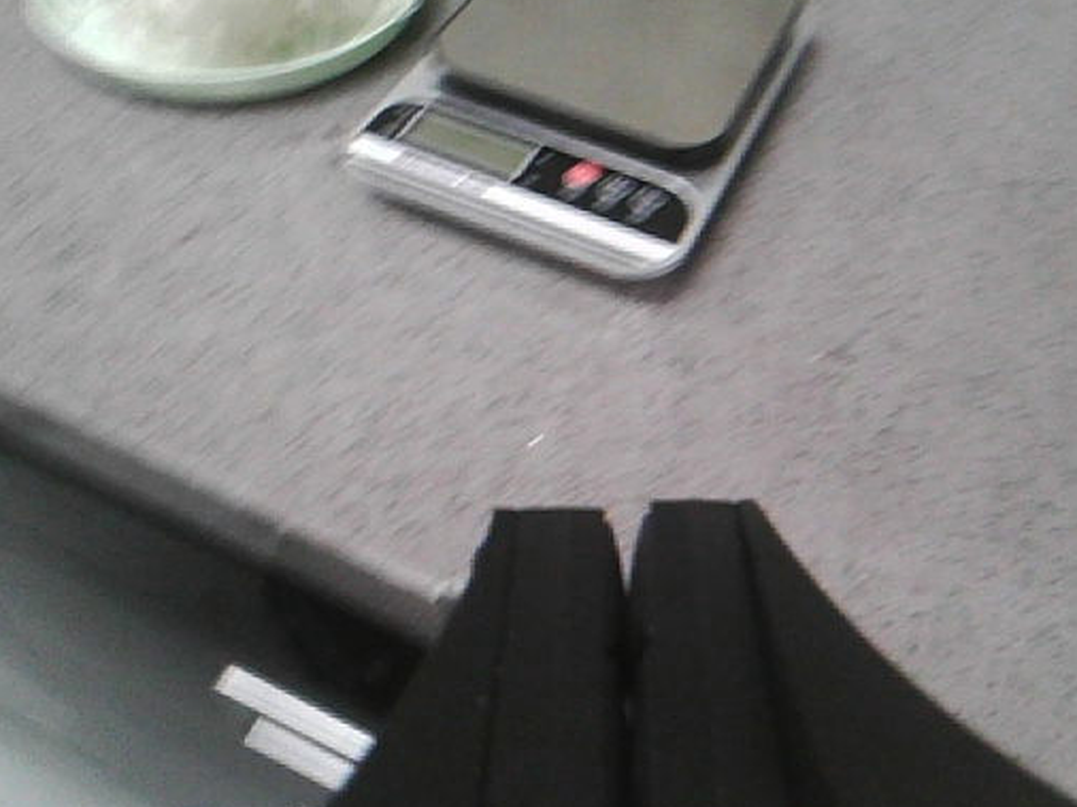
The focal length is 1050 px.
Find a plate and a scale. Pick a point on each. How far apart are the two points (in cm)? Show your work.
Plate: at (62, 15), depth: about 47.5 cm
Scale: at (582, 111), depth: about 42.6 cm
Gap in the image plane: about 24.0 cm
Depth gap = 47.5 - 42.6 = 4.9 cm
Distance = sqrt(gap in the image plane^2 + depth gap^2) = sqrt(24.0^2 + 4.9^2) = 24.5 cm
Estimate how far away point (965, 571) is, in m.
0.34
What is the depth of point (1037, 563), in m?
0.34
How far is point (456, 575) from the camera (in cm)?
32.7
